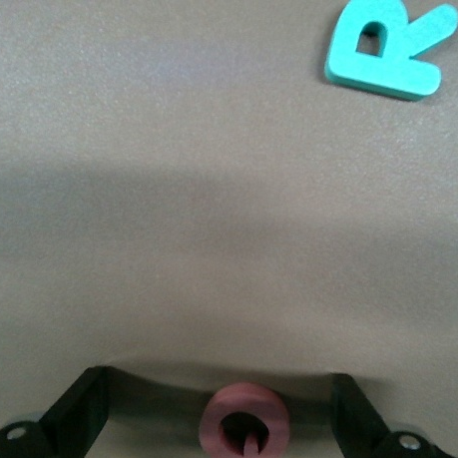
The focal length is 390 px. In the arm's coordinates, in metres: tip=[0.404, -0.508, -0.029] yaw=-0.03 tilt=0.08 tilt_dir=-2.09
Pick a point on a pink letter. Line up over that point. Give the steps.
Pink letter: at (244, 434)
Going straight down, the gripper lands at: (221, 389)
Offset right in the image ≈ 0.011 m
Offset up in the image ≈ -0.006 m
Image right, in the arm's axes = (cos(yaw), sin(yaw)) = (cos(-0.03), sin(-0.03)) = (1.000, -0.030)
Image up, in the arm's axes = (-sin(yaw), cos(yaw)) = (0.030, 1.000)
Move = offset right × image right + offset up × image up = 0.011 × (1.000, -0.030) + (-0.006) × (0.030, 1.000) = (0.011, -0.006) m
New position = tip + move = (0.404, -0.508) + (0.011, -0.006) = (0.415, -0.514) m
Length of the move = √(0.011² + (-0.006)²) = 0.013 m
Already lined up (within 0.02 m)? 0.013 < 0.02, so yes
